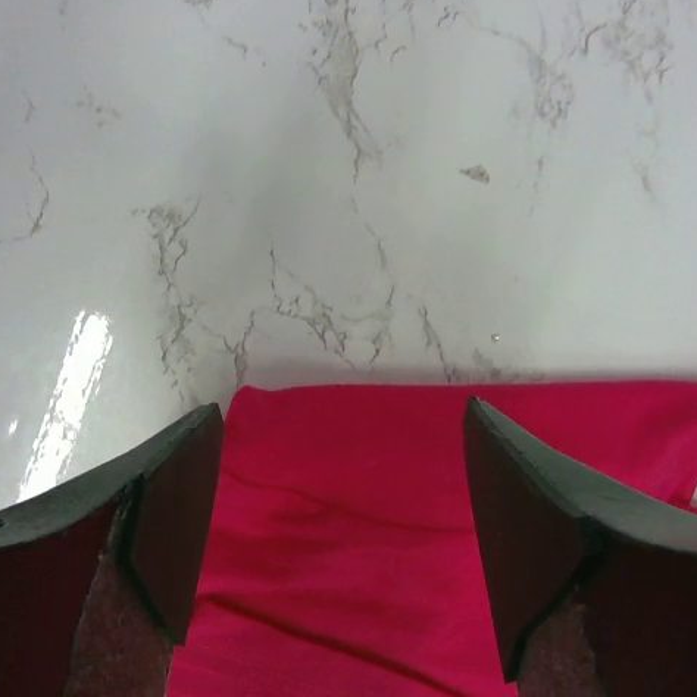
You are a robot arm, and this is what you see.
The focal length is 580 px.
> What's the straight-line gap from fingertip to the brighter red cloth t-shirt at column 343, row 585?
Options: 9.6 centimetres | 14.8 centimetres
9.6 centimetres
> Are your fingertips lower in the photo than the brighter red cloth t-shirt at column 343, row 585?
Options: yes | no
no
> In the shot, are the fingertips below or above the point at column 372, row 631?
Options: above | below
above
